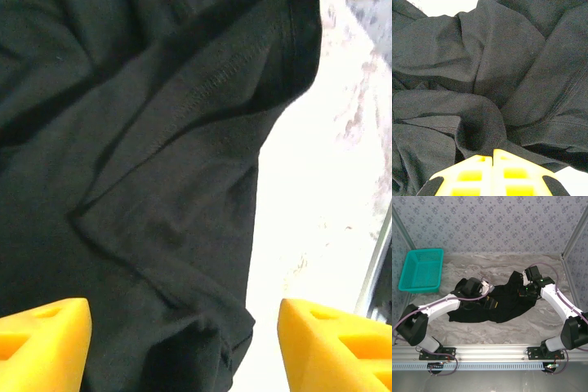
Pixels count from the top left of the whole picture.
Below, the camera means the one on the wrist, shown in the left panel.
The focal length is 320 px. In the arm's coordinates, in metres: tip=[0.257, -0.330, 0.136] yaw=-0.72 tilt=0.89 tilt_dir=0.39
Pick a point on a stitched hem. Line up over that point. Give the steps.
Stitched hem: at (225, 78)
Spot straight below the gripper: (89, 310)
Offset right in the picture ≈ 0.041 m
Offset up in the picture ≈ 0.118 m
Picture right, in the arm's axes = (cos(yaw), sin(yaw)) = (cos(-0.72), sin(-0.72)) = (0.752, -0.659)
Picture up, in the arm's axes = (-sin(yaw), cos(yaw)) = (0.659, 0.752)
Move = offset right * picture right + offset up * picture up = 0.041 * (0.752, -0.659) + 0.118 * (0.659, 0.752) = (0.109, 0.062) m
Goal = tip + move = (0.257, -0.330) + (0.109, 0.062) = (0.366, -0.268) m
Distance to move = sqrt(0.109^2 + 0.062^2) = 0.125 m
Lined up to begin with (within 0.02 m)? 0.125 >= 0.02, so no
